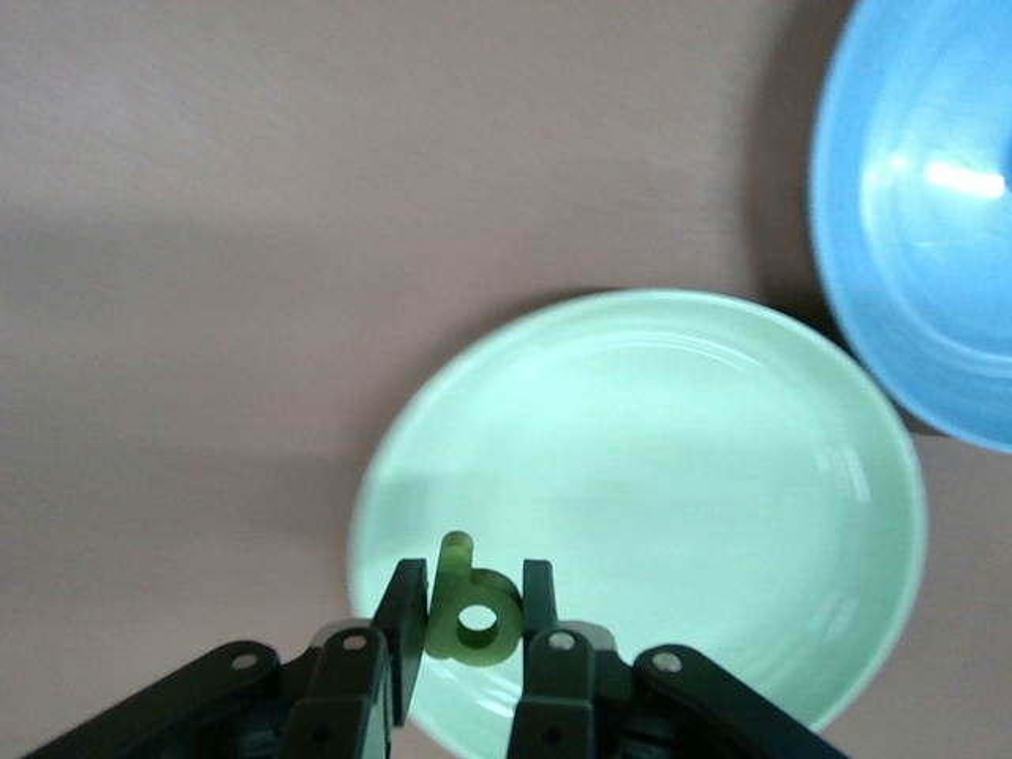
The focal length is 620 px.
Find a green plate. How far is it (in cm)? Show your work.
Position in the image: (712, 475)
Opposite edges: (399, 419), (924, 551)
Apparent size = √((924 − 399)² + (551 − 419)²) = 541 px
True size ≈ 18.5 cm
Distance = focal length × true size / apparent size = 620 × 18.5 / 541 = 21.2 cm
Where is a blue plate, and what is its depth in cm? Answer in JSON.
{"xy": [911, 149], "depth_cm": 20.0}
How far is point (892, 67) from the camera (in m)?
0.19
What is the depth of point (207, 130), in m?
0.20
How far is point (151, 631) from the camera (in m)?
0.24
